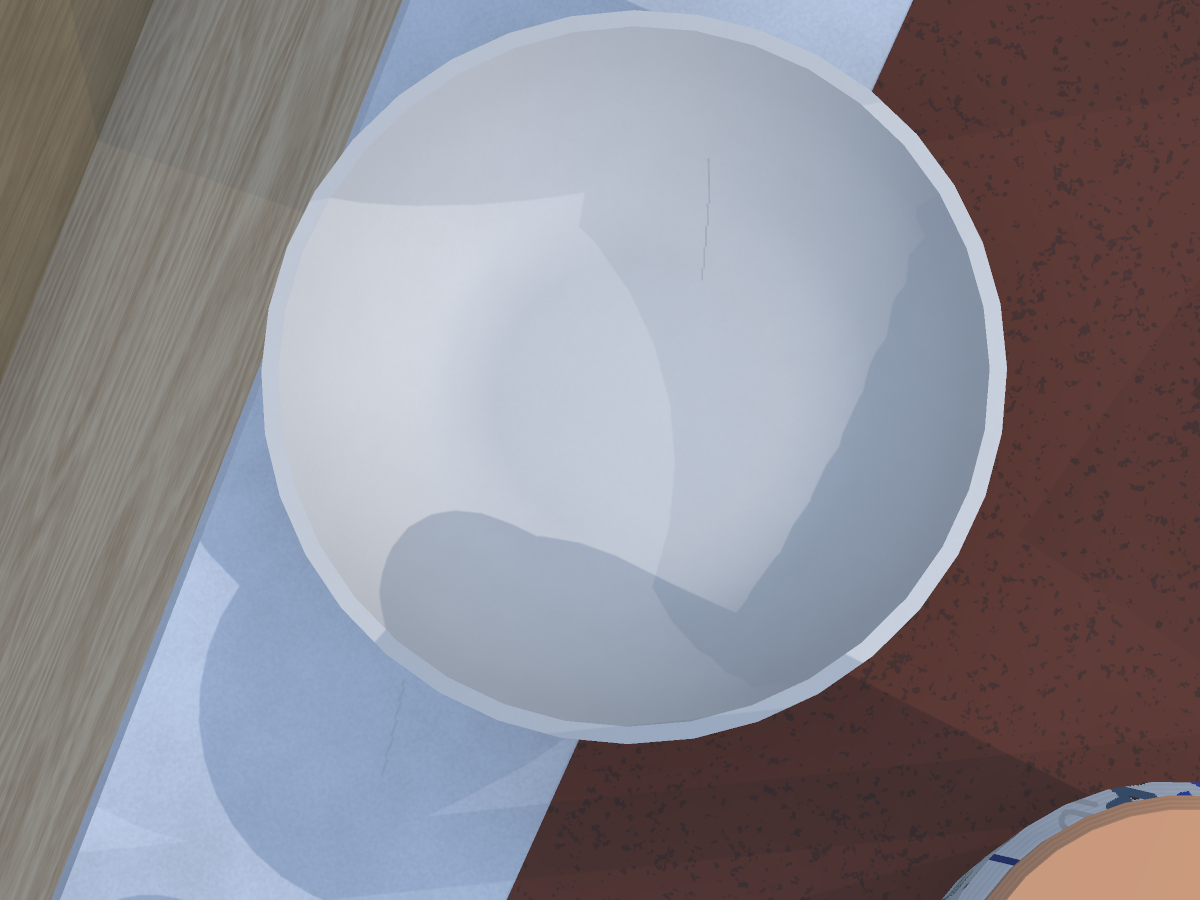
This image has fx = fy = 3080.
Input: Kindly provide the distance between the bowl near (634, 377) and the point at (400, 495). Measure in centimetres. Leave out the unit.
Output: 4.9
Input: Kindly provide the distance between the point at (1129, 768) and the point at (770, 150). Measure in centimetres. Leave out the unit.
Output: 13.0
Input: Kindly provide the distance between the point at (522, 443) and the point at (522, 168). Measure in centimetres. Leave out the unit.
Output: 5.1
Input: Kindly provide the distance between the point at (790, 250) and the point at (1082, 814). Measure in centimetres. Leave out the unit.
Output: 16.8
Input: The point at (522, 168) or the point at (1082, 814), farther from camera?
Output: point at (522, 168)
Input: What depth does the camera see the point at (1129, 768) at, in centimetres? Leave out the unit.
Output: 55.5
